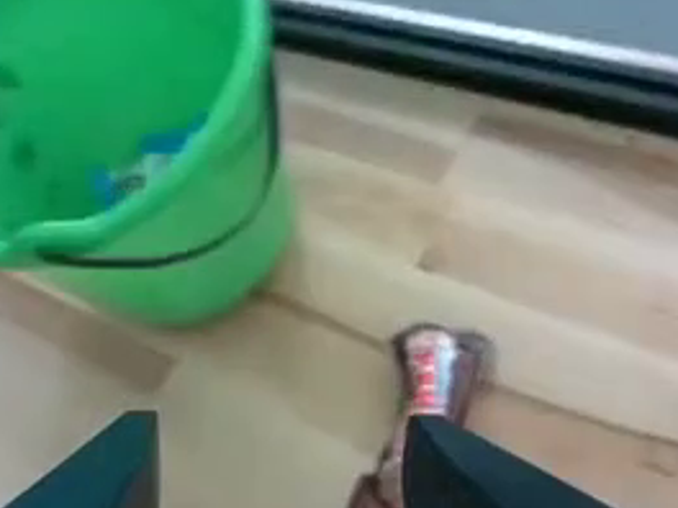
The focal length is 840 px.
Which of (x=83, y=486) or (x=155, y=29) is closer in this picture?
(x=83, y=486)

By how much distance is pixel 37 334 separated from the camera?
1.422 feet

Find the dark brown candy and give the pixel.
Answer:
(422,406)

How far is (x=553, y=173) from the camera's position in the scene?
397 millimetres

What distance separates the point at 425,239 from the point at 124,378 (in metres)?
0.161

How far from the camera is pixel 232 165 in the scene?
0.301 meters

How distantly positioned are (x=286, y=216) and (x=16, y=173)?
0.433 feet

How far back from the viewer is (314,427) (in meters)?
0.367

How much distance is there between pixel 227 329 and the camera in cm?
40.3

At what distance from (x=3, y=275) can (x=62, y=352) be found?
0.238 ft

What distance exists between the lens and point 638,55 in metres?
0.408

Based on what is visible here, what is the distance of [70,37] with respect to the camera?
388 millimetres

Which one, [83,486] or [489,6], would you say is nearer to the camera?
[83,486]

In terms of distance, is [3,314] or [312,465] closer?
[312,465]

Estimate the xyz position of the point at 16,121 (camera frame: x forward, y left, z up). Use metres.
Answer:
(0.390, 0.155, 0.064)

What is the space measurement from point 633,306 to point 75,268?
223 mm

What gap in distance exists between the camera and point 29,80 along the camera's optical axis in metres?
0.389

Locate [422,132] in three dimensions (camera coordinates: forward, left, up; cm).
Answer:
(42.8, -3.9, 6.0)
